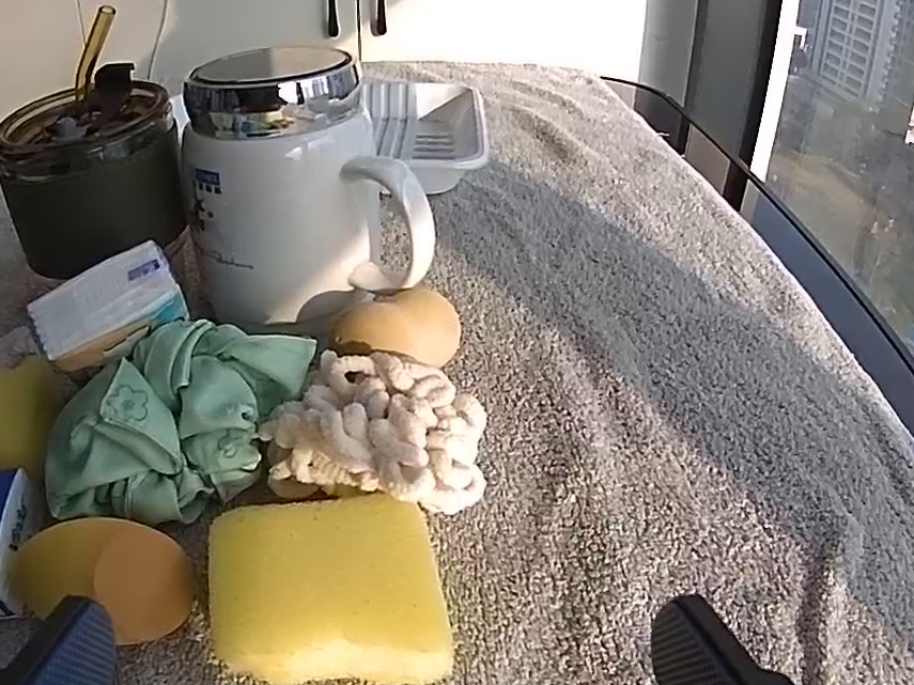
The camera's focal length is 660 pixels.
1. The green cloth at (155, 436) from the white tray at (422, 123), distance, in meters? Return JSON.
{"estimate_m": 0.415}
2. width of the small yellow sponge block at (322, 590), in meters? Return JSON.
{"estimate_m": 0.065}
3. Please identify which of the green cloth and the white tray at (422, 123) is nearest the camera. Return JSON.
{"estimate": "green cloth"}
4. From the camera's point of view, is the white mug or the small yellow sponge block at (322, 590) farther away? Return JSON.
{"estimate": "white mug"}
